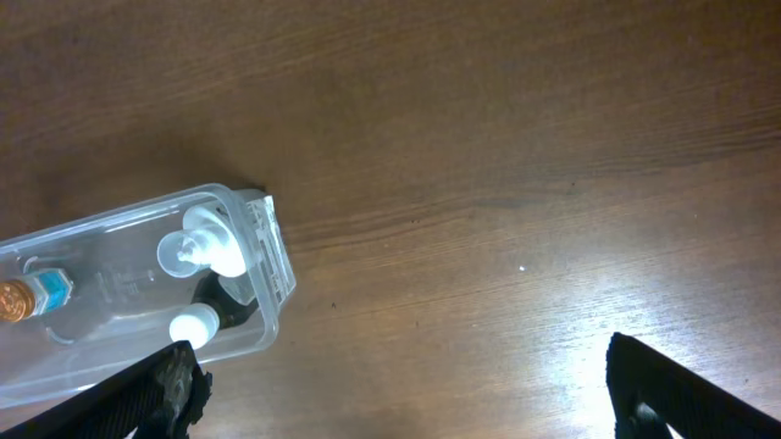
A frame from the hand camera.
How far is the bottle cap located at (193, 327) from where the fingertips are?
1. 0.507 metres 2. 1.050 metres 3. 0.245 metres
3. 0.245 metres
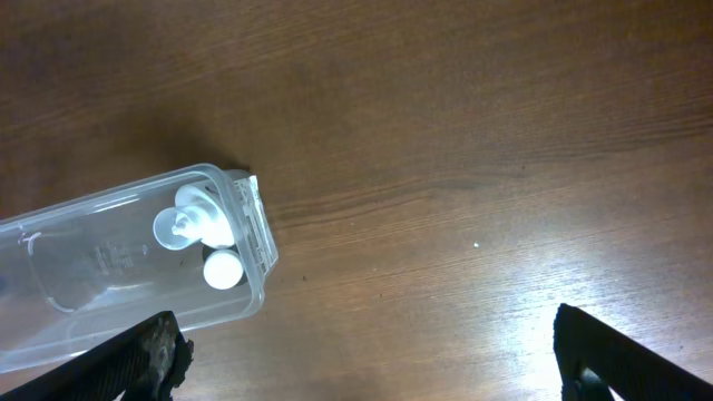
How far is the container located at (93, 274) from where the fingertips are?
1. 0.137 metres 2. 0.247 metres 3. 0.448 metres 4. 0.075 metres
3. 0.448 metres
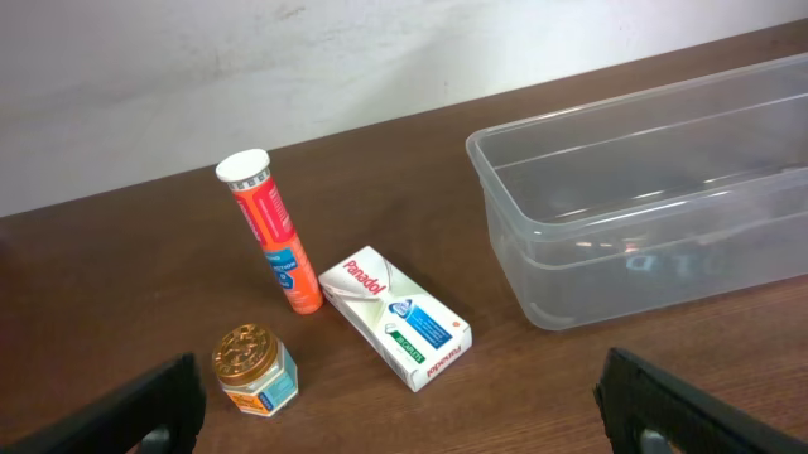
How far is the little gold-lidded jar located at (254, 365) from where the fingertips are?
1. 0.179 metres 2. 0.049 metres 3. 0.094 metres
1. 0.179 metres
